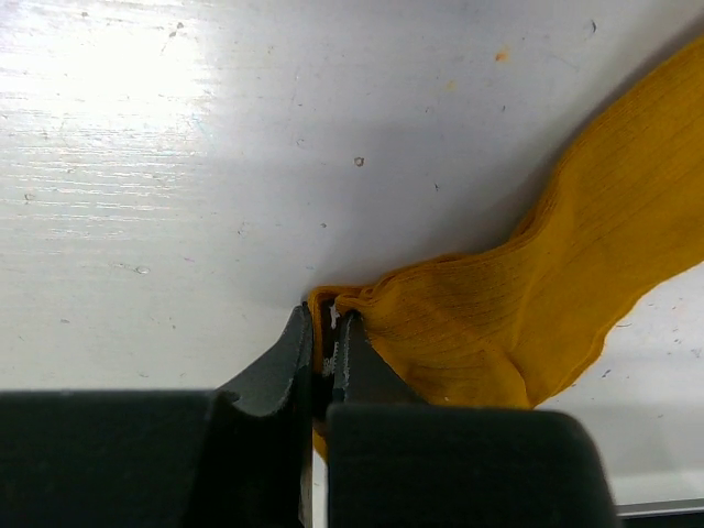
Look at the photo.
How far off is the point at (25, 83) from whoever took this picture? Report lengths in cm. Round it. Roughly 9 cm from the viewpoint.
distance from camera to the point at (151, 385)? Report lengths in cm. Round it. Looks like 17 cm.
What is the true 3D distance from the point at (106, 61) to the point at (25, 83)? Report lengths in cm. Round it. That's roughly 2 cm.
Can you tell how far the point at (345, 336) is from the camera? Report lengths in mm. It's 114 mm away.
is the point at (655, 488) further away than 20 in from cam no
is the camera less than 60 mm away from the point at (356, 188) no
